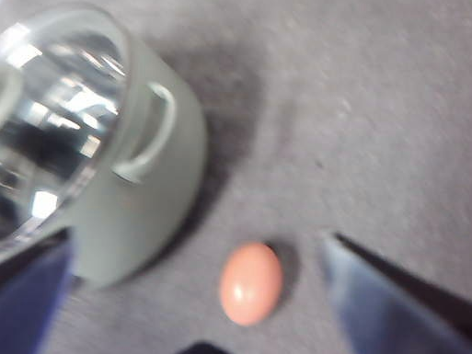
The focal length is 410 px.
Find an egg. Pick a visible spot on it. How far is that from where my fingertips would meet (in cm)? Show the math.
Where the fingertips would meet: pixel (196, 236), depth ≈ 13.4 cm
Egg: pixel (251, 279), depth ≈ 29.5 cm
Ahead = object depth - fingertip depth = 29.5 - 13.4 = 16.1 cm
Right of the fingertips ≈ 3.9 cm
Down from the fingertips ≈ 6.2 cm
Total distance = sqrt(ahead^2 + right^2 + down^2) = sqrt(16.1^2 + 3.9^2 + 6.2^2) = 17.7 cm
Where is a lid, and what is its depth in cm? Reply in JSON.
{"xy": [57, 79], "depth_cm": 42.4}
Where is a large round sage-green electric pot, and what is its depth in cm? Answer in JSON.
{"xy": [70, 128], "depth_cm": 44.7}
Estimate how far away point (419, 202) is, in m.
0.29
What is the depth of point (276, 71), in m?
0.41
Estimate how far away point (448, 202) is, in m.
0.28
